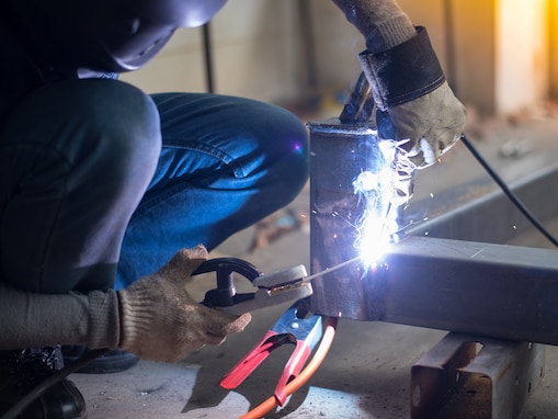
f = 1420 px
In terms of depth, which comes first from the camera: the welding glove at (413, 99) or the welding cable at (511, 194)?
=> welding glove
